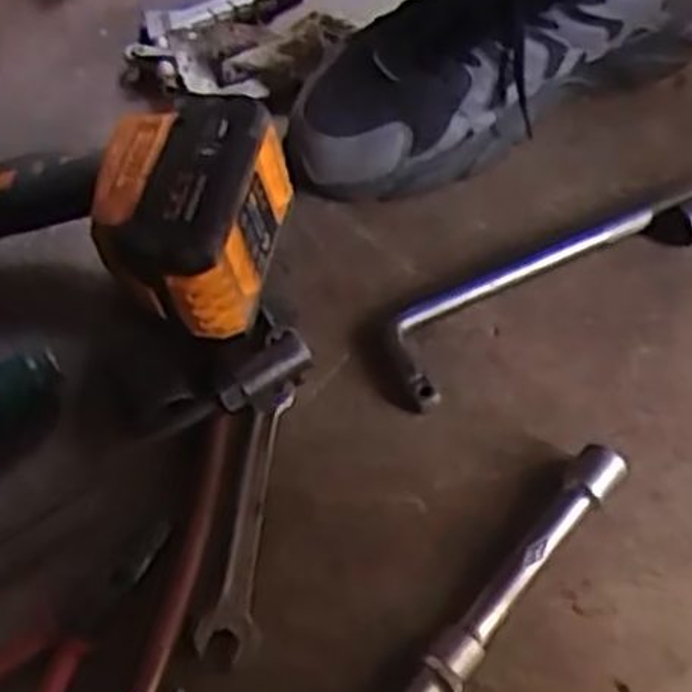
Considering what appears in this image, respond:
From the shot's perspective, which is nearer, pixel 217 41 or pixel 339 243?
pixel 339 243

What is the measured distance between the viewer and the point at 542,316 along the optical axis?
1.739 feet

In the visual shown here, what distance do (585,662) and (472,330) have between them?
17.8 centimetres

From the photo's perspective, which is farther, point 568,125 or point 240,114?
point 568,125

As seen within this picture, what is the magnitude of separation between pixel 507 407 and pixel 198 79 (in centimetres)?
29.9

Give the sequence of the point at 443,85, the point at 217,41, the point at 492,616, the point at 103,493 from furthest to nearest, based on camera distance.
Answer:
the point at 217,41 → the point at 443,85 → the point at 103,493 → the point at 492,616

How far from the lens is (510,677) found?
419 mm

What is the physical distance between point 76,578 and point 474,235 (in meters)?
0.278

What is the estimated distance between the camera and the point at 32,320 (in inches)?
22.10

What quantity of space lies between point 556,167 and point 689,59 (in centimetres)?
12.2

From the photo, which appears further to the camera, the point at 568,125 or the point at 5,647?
the point at 568,125

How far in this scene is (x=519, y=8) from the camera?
20.66 inches

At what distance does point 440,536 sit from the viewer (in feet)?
1.513

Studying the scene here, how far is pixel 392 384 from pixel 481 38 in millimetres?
194

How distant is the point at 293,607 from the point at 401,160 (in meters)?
0.254

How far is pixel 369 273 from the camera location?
549 millimetres

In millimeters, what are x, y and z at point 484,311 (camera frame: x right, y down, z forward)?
(73, -18, 530)

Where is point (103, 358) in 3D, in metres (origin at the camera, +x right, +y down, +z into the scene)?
(-0.122, 0.007, 0.507)

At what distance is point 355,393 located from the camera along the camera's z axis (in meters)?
0.504

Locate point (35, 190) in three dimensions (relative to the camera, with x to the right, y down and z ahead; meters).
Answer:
(-0.165, -0.083, 0.537)

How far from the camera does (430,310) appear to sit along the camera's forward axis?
520 millimetres

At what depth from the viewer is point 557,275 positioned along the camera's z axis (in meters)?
0.542

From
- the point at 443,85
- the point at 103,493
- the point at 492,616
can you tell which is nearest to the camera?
the point at 492,616
